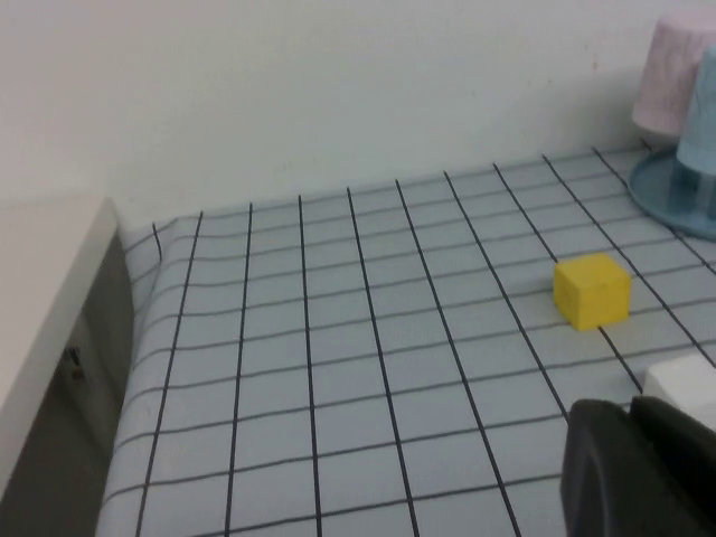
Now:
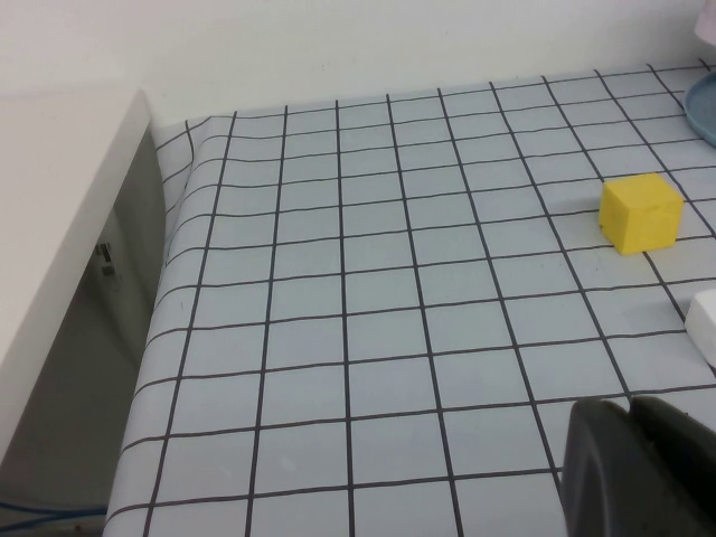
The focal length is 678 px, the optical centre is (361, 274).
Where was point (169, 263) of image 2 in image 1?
[136, 366]
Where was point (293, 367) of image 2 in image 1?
[262, 465]
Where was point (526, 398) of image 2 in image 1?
[494, 481]
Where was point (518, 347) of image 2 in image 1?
[484, 429]
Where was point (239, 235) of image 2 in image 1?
[207, 333]
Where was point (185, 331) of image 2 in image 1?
[152, 436]
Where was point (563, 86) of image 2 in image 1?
[513, 172]
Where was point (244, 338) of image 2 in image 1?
[211, 438]
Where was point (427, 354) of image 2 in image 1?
[395, 441]
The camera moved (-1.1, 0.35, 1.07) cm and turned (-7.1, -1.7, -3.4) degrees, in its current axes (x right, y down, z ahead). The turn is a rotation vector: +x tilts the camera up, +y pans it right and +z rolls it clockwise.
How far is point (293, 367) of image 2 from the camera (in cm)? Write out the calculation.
Same point in image 1: (262, 465)
Lens distortion: small
Corrected for the turn = (262, 465) rotated by (7.1, 1.7, 3.4) degrees = (276, 371)
Disparity in x = 276 − 293 = -17 px
Pixels from centre = 276 − 361 = -85 px
Depth = (focal length × move right − pixels from centre × move ahead) / disparity = (678 × (-1.1) − (-85) × 1.07) / (-17) = (-745.8 − (-90.95)) / (-17) = -654.85 / (-17) = 38.5 cm
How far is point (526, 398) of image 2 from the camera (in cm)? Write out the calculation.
Same point in image 1: (494, 481)
Lens distortion: small
Corrected for the turn = (494, 481) rotated by (7.1, 1.7, 3.4) degrees = (501, 401)
Disparity in x = 501 − 526 = -25 px
Pixels from centre = 501 − 361 = 140 px
Depth = (focal length × move right − pixels from centre × move ahead) / disparity = (678 × (-1.1) − 140 × 1.07) / (-25) = (-745.8 − 149.8) / (-25) = -895.6 / (-25) = 35.8 cm
